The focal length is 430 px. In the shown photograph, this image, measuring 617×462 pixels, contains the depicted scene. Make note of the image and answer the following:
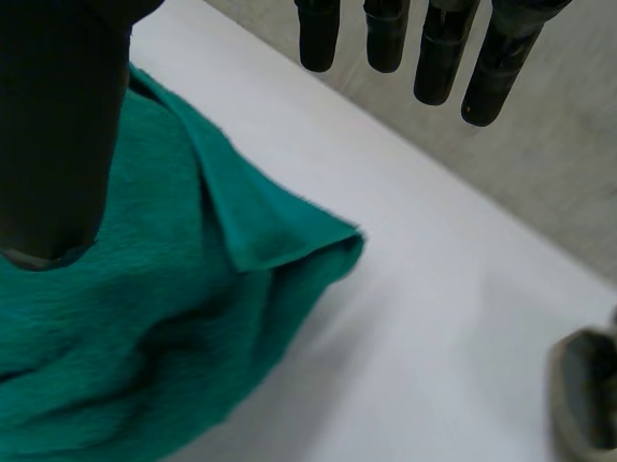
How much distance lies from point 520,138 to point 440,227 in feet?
0.753

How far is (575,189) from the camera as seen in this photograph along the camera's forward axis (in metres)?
0.579

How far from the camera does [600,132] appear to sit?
54.4 cm

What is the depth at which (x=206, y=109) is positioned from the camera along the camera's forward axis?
1.408ft

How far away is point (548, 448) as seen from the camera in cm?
28.7

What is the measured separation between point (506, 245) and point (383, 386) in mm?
341

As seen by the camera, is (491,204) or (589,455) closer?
(589,455)

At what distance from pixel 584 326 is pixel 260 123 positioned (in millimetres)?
409

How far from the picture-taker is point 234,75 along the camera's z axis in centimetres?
54.1

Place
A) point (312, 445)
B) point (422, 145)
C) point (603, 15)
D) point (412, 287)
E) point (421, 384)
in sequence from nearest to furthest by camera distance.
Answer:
point (312, 445), point (421, 384), point (412, 287), point (603, 15), point (422, 145)

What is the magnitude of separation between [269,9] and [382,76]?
0.241 m

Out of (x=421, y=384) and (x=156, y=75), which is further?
(x=156, y=75)

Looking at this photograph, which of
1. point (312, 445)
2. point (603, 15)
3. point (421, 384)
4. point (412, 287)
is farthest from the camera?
point (603, 15)

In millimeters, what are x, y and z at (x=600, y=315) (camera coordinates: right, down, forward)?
(337, 97, 493)

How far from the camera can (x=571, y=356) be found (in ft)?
1.152

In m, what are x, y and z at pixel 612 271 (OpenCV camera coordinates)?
(0.419, 0.055, 0.588)

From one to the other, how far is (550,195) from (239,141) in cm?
45.1

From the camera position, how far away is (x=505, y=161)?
24.13 inches

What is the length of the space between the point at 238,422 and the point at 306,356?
61 millimetres

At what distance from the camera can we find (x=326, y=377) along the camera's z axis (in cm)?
24.7

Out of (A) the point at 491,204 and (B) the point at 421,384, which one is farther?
(A) the point at 491,204

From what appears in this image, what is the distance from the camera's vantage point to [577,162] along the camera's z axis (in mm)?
567

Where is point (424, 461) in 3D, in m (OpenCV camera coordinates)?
(0.064, 0.127, 0.236)
